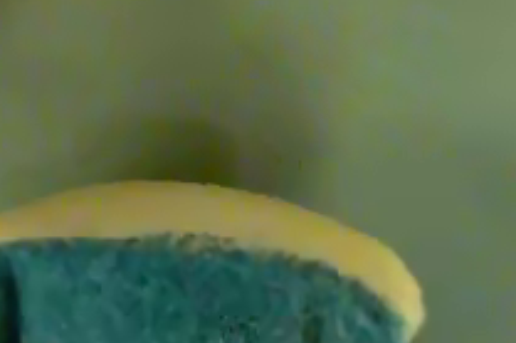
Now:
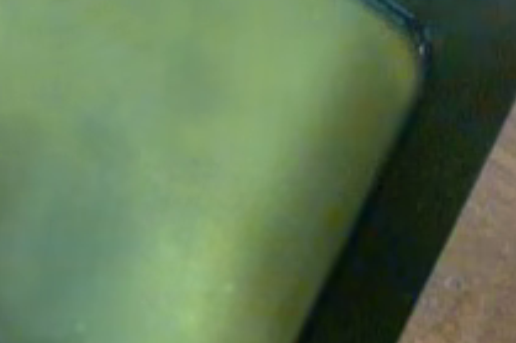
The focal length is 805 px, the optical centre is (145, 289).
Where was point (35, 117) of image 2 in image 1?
[391, 130]
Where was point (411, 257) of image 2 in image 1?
out of view
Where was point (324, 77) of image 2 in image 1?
out of view
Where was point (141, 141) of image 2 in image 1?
out of view
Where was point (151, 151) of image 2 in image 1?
out of view
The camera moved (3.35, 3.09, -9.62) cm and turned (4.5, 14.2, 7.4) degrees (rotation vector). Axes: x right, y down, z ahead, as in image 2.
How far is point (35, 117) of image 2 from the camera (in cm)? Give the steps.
Same point in image 1: (391, 130)
Lens distortion: small
Without the rotation = (391, 130) rotated by (-4.5, -14.2, -7.4) degrees = (166, 184)
Shift in x = 166 - 35 = 131 px
Pixels from centre = 166 - 145 = 21 px
Depth = (focal length * move right - pixels from centre * move ahead) / shift = (805 * 3.35 - 21 * (-9.62)) / 131 = (2696.75 - (-202.02)) / 131 = 2898.77 / 131 = 22.1 cm
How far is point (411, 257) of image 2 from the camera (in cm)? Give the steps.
Same point in image 1: out of view, so can't triangulate
Depth ≈ 21.7 cm
